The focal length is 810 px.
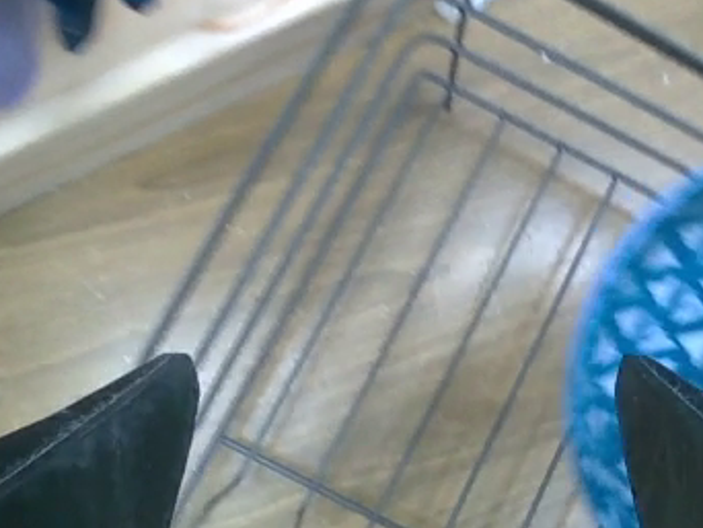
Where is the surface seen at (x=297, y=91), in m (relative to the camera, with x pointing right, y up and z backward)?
(-0.026, 0.085, -0.404)

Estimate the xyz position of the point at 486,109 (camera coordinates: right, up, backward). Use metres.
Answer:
(0.068, 0.078, -0.402)

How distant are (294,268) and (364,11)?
12.5cm

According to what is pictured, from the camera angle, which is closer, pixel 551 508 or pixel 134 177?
pixel 551 508

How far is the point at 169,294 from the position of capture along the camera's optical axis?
386 mm

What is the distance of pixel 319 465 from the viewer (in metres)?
0.371

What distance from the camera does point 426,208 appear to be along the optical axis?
393mm

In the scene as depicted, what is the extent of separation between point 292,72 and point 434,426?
0.608ft

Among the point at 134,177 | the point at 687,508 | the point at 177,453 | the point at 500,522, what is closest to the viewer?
the point at 687,508

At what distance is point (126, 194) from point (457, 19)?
18.5cm

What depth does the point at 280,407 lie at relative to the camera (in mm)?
377

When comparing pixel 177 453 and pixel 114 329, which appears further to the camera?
pixel 114 329

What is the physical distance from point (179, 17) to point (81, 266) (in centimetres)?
13.0

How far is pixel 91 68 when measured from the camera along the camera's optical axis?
401mm

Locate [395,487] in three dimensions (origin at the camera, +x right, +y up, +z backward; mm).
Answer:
(21, -103, -369)

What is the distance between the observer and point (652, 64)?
40.6cm

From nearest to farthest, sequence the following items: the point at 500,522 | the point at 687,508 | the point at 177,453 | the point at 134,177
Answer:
the point at 687,508 < the point at 177,453 < the point at 500,522 < the point at 134,177

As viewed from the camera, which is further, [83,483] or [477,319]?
[477,319]

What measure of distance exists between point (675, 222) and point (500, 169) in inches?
8.19

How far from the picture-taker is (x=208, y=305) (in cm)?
38.5

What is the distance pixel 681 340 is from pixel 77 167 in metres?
0.284

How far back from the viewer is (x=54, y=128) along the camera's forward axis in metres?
0.346

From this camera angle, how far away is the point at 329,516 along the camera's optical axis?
0.368m
